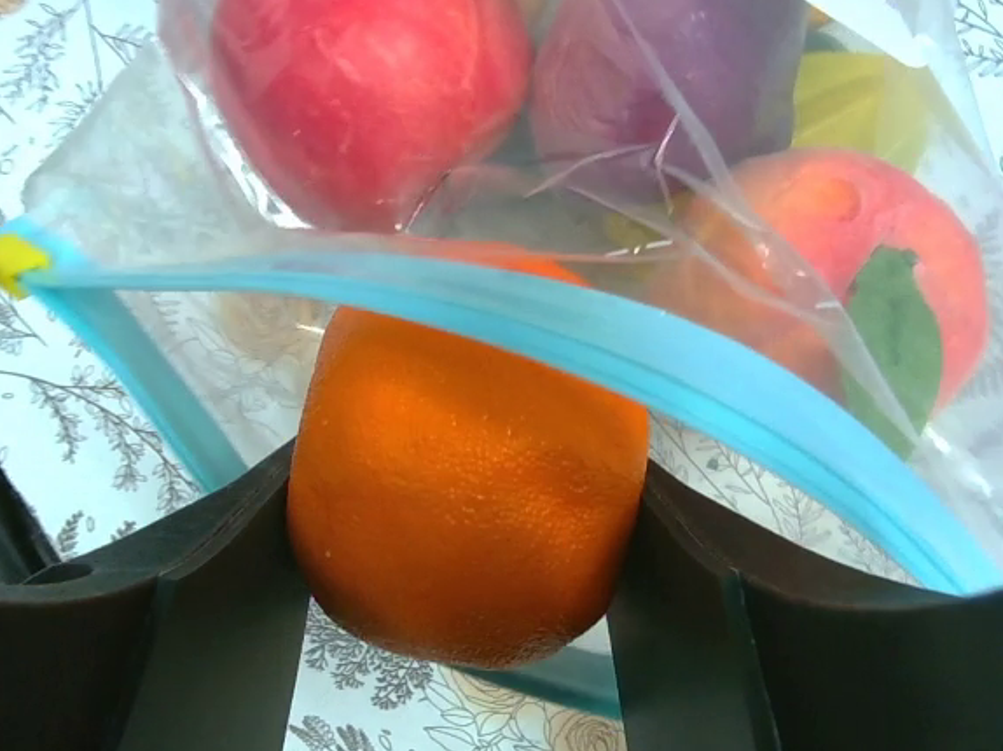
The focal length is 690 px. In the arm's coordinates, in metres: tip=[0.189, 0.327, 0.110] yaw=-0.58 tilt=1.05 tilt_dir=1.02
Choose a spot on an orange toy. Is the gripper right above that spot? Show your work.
Orange toy: at (467, 479)
Spot straight below the gripper: (459, 448)
Offset right in the picture ≈ 0.004 m
Offset up in the picture ≈ -0.007 m
Picture right, in the arm's axes = (cos(yaw), sin(yaw)) = (cos(-0.58), sin(-0.58)) = (0.836, -0.548)
Picture up, in the arm's axes = (-sin(yaw), cos(yaw)) = (0.548, 0.836)
Move = offset right × picture right + offset up × picture up = 0.004 × (0.836, -0.548) + (-0.007) × (0.548, 0.836) = (0.000, -0.008) m
New position = tip + move = (0.189, 0.327) + (0.000, -0.008) = (0.189, 0.319) m
Length of the move = √(0.000² + (-0.008)²) = 0.008 m
Lined up (within 0.02 m)? 0.008 < 0.02, so yes
